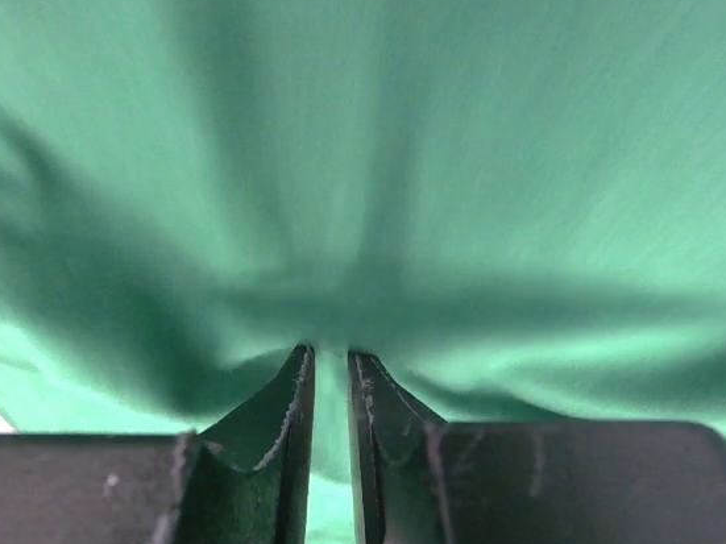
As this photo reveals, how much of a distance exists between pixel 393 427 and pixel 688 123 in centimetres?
7.2

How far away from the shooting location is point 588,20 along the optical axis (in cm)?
8.2

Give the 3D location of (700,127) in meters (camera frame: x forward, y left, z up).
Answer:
(0.089, -0.057, 0.024)

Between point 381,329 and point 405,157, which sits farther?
point 381,329

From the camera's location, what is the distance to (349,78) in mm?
93

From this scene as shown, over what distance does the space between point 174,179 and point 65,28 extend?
0.04 m

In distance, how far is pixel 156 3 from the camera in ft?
0.29

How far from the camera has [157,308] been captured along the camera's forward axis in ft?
0.48

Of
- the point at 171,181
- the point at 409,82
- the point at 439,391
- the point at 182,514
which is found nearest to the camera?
the point at 182,514

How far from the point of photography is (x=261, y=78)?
9.5 cm

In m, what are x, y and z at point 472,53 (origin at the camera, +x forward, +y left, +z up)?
(0.088, -0.018, 0.036)

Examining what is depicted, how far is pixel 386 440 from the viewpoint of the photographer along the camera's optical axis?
77 mm

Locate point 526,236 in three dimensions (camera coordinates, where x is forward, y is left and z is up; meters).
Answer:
(0.110, -0.034, 0.007)

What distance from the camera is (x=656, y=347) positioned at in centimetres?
12.3

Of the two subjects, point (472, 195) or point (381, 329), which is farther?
point (381, 329)

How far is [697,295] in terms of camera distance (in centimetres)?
11.1

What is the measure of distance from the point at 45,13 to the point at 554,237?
4.20 inches

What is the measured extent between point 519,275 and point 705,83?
49 millimetres

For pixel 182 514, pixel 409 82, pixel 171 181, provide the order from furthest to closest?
pixel 171 181, pixel 409 82, pixel 182 514

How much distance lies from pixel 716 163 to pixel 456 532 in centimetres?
9.1

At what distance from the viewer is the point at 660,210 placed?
101mm

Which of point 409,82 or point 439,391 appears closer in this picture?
point 409,82

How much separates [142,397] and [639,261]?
0.507 ft
